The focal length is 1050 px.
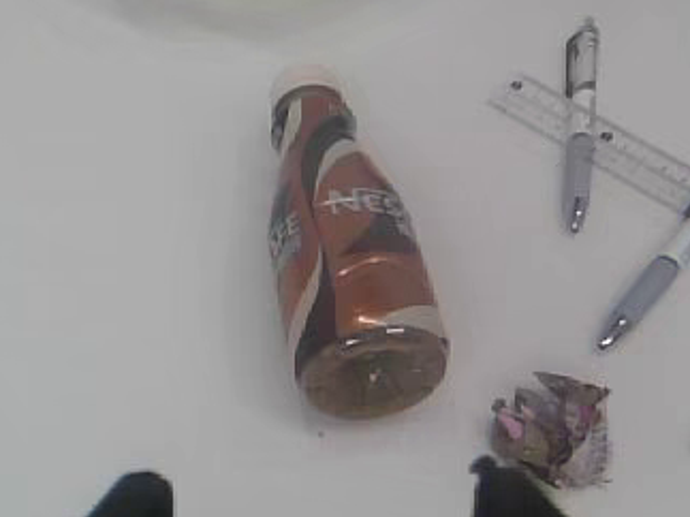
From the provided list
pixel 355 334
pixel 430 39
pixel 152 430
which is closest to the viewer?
pixel 355 334

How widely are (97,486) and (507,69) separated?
0.964 feet

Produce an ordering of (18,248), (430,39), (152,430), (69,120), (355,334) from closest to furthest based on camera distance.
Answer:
(355,334) → (152,430) → (18,248) → (69,120) → (430,39)

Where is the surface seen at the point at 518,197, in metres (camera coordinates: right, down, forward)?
(0.078, -0.027, 0.479)

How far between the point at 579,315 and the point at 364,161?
111mm

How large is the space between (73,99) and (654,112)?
0.281 m

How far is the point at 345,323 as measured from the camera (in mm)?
360

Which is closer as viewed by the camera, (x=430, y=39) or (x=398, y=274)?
(x=398, y=274)

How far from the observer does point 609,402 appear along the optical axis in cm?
41.5

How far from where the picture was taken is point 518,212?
0.472 m

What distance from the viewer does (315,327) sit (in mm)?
365

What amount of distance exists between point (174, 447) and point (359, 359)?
8.0 centimetres

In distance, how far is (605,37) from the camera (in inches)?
21.95

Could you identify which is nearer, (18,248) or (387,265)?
(387,265)

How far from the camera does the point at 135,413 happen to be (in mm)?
393

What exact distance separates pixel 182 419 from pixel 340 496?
2.61 inches

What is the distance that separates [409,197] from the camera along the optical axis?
47.4cm

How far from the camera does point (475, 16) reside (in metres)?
0.560

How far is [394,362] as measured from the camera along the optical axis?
1.215 ft

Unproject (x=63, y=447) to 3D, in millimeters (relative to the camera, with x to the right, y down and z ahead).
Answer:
(-104, 69, 382)

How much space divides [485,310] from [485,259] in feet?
0.089

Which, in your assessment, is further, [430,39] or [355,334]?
[430,39]

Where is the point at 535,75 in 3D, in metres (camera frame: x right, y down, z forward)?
(0.095, -0.092, 0.534)
